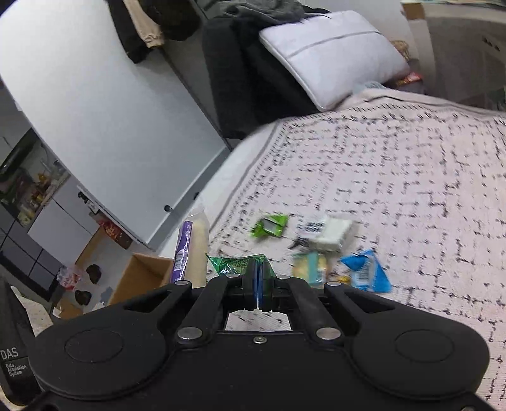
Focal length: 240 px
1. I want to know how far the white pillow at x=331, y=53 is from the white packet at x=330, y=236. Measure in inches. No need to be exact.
That's roughly 18 inches.
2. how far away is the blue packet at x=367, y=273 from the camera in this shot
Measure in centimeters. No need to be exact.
22 centimeters, roughly.
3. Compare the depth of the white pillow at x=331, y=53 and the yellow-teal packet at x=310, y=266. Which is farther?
Farther: the white pillow
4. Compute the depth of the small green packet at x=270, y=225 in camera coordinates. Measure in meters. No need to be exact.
Approximately 0.35 meters.
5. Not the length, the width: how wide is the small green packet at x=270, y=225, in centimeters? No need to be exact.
Roughly 3 centimeters.
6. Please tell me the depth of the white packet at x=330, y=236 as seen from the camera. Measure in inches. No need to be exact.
11 inches.
